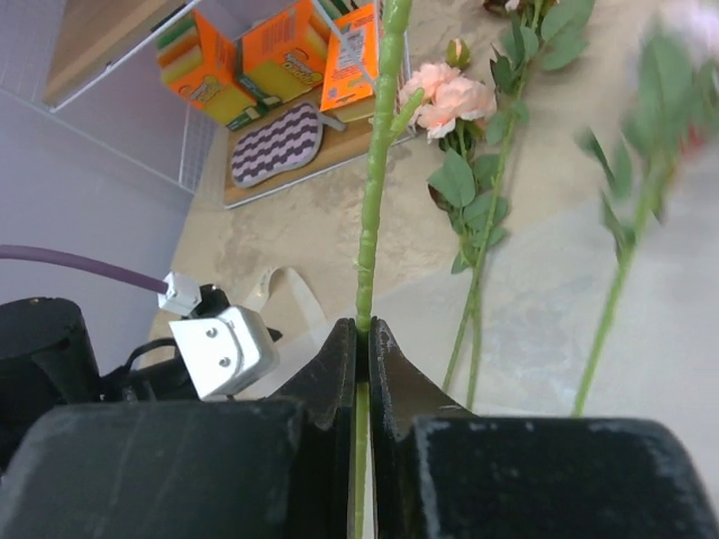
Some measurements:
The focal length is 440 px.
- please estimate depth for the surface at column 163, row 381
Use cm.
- It's about 29.3 centimetres away.
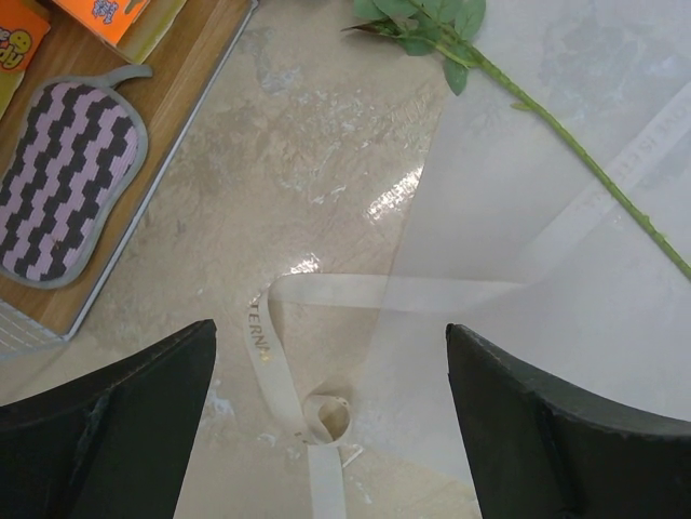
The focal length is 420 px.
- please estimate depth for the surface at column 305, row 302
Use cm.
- It's about 31.8 centimetres away.
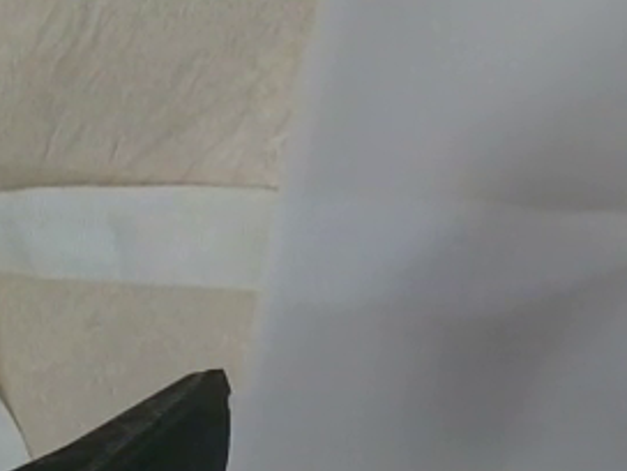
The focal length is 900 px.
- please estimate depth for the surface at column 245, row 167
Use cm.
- It's about 21.6 centimetres away.
